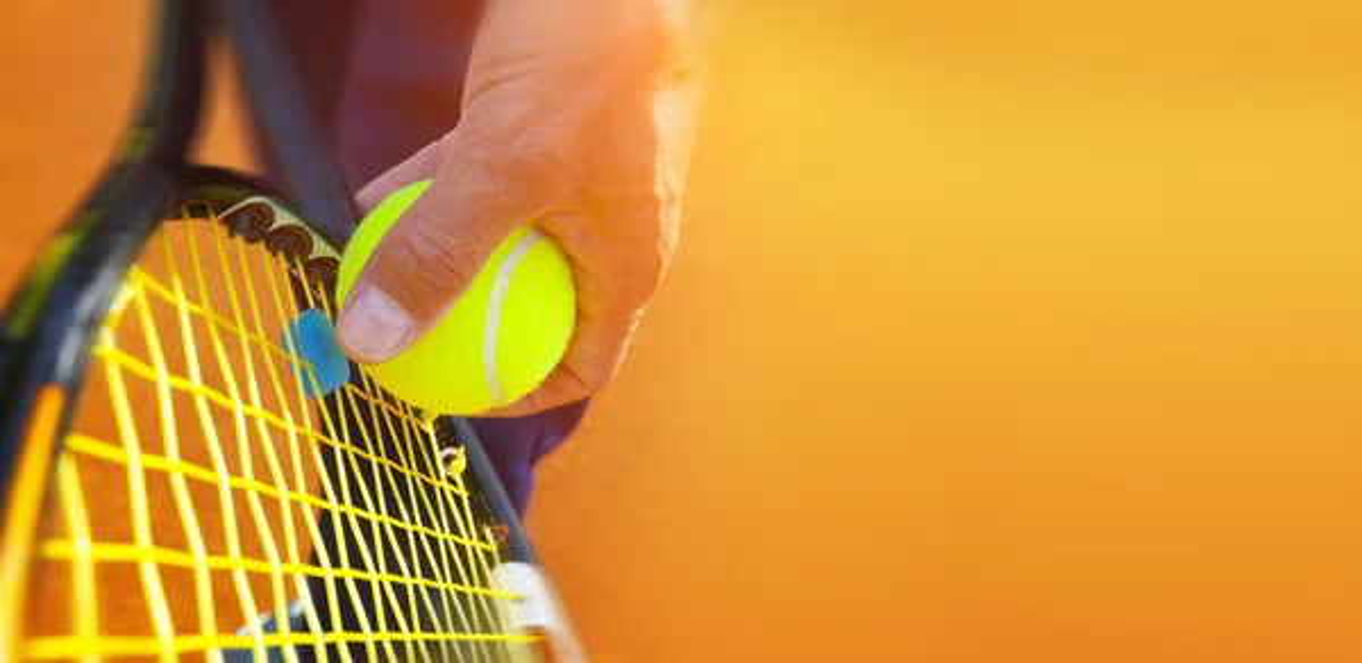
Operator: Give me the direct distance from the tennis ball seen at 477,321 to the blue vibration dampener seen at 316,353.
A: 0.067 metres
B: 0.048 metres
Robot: B
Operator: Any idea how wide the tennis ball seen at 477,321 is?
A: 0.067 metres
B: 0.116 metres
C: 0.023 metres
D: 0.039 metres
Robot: A
